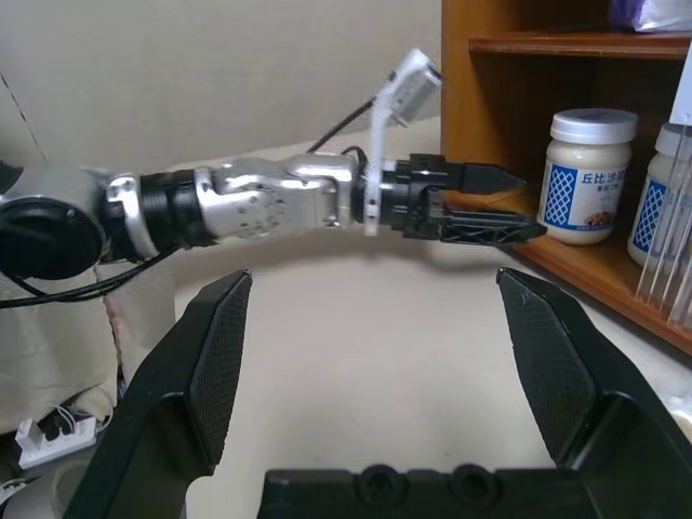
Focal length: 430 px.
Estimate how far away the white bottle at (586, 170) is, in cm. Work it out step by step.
Actual span ≈ 9.4 cm
Edges: (574, 243), (597, 109)
Apparent span = √((597 − 574)² + (243 − 109)²) = 136 px
Distance = focal length × actual span ÷ apparent span = 430 × 9.4 ÷ 136 = 29.7 cm
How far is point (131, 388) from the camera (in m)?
0.07
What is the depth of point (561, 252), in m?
0.31
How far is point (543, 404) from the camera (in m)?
0.08
